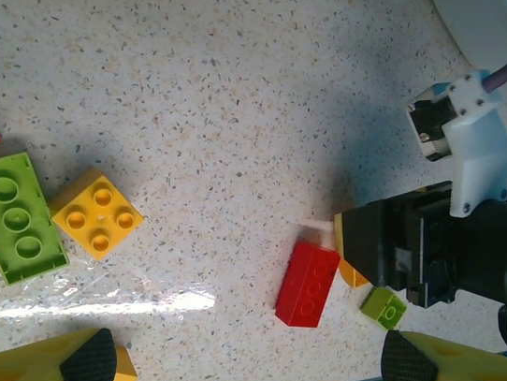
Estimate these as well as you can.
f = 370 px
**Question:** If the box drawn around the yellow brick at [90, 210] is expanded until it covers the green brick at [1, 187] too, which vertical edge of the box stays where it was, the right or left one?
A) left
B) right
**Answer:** B

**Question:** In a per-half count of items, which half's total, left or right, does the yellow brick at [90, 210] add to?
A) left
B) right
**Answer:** A

